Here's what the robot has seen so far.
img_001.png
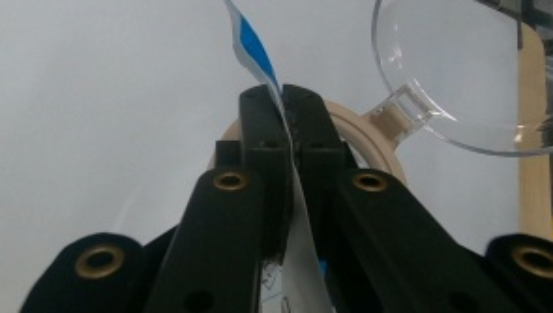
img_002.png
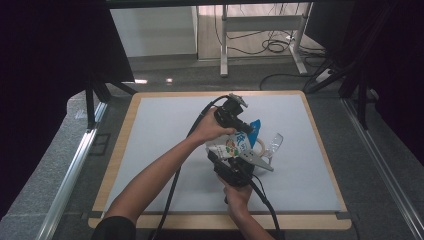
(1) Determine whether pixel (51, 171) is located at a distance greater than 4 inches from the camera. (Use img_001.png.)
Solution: yep
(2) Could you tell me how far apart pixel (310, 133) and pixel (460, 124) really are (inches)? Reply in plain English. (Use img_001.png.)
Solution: Roughly 3.3 inches in a straight line.
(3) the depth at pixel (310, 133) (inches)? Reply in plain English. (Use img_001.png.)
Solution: It's about 3.8 inches away.
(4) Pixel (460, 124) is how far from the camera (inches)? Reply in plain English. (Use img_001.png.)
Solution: The camera is 6.1 inches from pixel (460, 124).
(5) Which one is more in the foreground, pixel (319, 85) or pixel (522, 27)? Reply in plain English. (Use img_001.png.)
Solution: Closer: pixel (319, 85)
